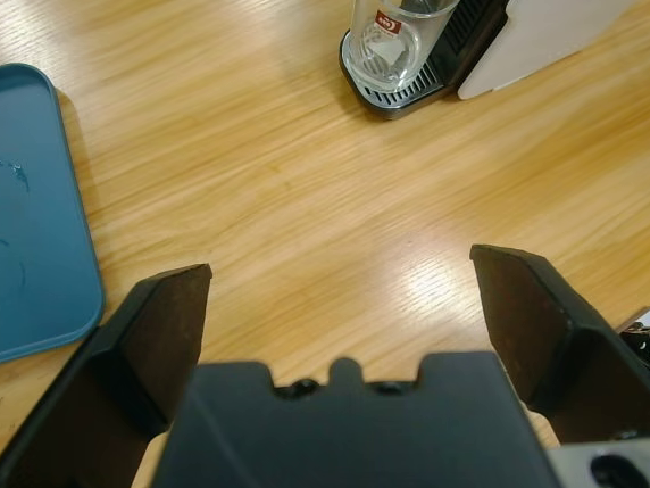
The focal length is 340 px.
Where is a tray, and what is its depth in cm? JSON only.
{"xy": [16, 212], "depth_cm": 26.7}
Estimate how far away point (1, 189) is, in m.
0.267
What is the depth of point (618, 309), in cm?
33.8
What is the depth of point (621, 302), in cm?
33.9
